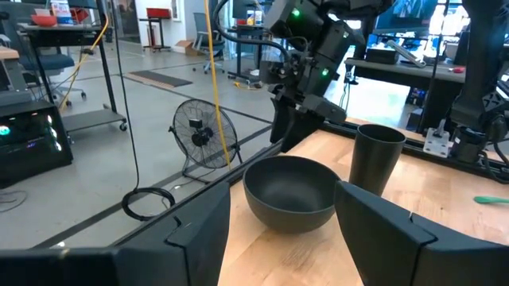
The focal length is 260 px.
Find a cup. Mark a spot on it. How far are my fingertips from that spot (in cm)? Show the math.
Where the fingertips would meet: at (280, 190), depth: about 11.0 cm
Cup: at (370, 179), depth: about 43.8 cm
Ahead = object depth - fingertip depth = 43.8 - 11.0 = 32.8 cm
Right of the fingertips: about 18.4 cm
Down from the fingertips: about 3.9 cm
Straight-line distance = sqrt(ahead^2 + right^2 + down^2) = sqrt(32.8^2 + 18.4^2 + 3.9^2) = 37.8 cm
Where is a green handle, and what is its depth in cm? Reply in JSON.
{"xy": [483, 199], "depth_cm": 48.8}
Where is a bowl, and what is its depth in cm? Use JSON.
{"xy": [289, 182], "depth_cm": 45.2}
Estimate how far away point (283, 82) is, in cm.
37.8
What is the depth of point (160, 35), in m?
6.525
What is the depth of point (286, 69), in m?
0.366
